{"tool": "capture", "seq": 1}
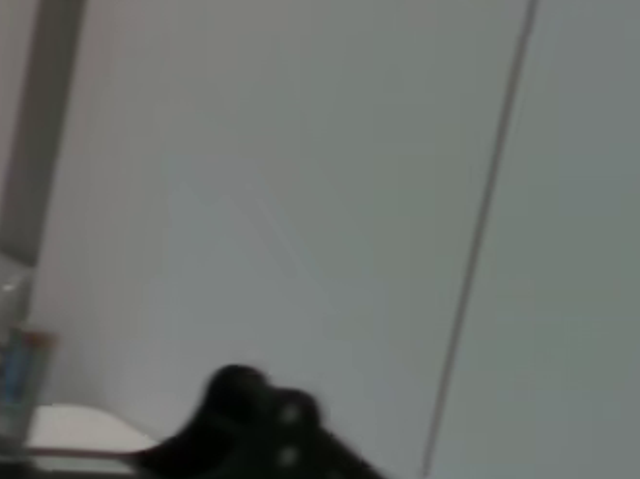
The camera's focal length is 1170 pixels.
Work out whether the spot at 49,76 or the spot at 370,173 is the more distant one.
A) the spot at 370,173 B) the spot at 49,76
B)
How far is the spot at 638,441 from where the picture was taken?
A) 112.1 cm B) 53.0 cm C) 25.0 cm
B)
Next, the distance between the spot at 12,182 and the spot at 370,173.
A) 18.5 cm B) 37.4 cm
B)
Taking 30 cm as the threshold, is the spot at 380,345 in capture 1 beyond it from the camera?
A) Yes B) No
A)
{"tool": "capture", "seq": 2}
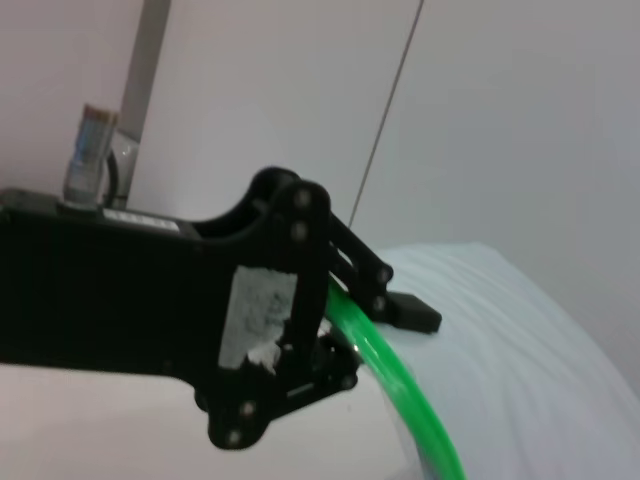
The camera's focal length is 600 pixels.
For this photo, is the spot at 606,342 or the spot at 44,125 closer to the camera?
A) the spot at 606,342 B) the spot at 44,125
A)
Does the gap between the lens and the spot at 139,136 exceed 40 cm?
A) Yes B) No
A)
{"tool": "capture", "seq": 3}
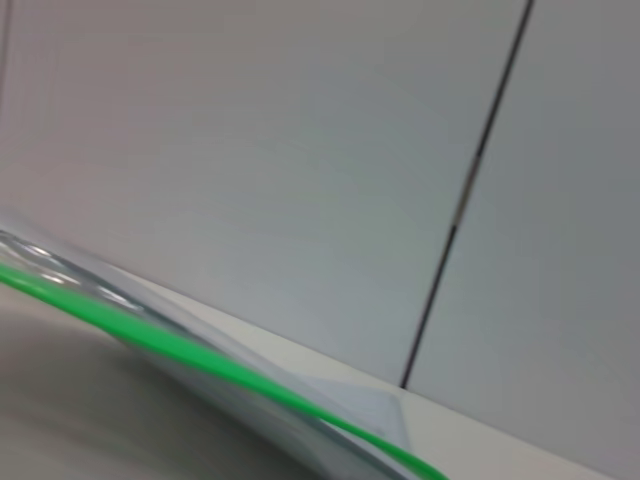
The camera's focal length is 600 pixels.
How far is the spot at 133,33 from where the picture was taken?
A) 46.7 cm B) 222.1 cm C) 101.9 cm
A)
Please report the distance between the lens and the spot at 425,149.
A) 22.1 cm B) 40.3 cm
B)
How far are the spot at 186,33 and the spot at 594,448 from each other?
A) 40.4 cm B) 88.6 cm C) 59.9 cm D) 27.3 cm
A)
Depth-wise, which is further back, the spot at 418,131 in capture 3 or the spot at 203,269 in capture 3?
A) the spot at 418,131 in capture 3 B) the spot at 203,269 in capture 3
B)
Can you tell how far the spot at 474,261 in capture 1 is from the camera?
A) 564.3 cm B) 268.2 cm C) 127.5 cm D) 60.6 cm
D)
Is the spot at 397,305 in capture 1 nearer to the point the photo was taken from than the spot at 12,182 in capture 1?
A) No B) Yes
B)
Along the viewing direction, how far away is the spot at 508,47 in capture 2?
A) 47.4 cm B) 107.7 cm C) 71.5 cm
A)
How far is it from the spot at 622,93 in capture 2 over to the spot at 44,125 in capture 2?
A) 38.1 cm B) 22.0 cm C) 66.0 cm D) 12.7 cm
C)
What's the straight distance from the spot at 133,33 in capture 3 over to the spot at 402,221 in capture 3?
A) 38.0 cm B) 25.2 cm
B)
